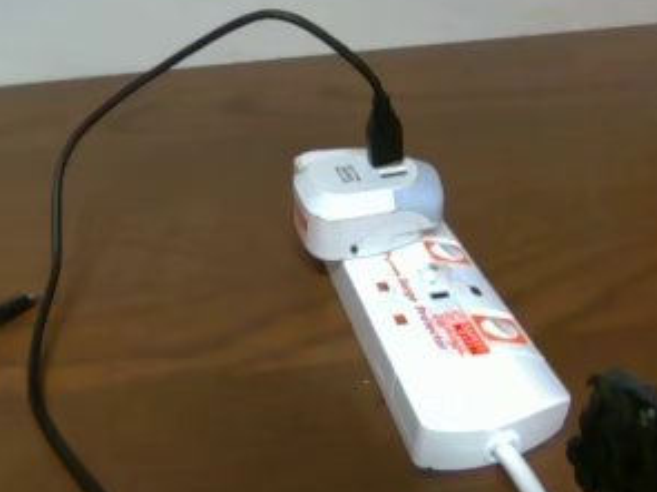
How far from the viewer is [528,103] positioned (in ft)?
1.803

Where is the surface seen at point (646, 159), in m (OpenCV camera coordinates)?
(0.196, -0.056, 0.489)

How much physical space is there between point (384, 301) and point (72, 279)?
161mm

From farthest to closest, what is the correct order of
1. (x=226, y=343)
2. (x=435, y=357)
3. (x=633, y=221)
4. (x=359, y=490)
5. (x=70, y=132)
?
(x=70, y=132) → (x=633, y=221) → (x=226, y=343) → (x=435, y=357) → (x=359, y=490)

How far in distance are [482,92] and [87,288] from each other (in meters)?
0.339

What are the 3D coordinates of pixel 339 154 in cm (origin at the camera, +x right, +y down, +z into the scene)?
(0.5, -4.9, 38.9)

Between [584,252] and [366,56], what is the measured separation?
0.923ft

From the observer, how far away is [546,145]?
19.61 inches

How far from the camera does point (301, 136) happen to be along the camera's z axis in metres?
0.496

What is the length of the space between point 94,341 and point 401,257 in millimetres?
150

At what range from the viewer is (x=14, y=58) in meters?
0.539

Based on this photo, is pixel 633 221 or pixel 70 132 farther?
pixel 70 132

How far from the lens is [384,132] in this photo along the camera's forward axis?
14.03 inches

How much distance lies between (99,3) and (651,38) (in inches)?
18.29

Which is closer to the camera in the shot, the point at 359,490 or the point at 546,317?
the point at 359,490

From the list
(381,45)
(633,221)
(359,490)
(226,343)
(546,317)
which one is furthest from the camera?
(381,45)

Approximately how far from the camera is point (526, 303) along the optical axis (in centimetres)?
37.2

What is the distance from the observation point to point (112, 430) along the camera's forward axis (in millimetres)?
294

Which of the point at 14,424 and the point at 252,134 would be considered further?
the point at 252,134

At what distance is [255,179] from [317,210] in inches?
4.19

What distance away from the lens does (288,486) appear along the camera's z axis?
0.279 m

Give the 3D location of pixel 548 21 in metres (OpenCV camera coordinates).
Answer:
(0.189, -0.197, 0.656)

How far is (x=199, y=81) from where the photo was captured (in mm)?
563
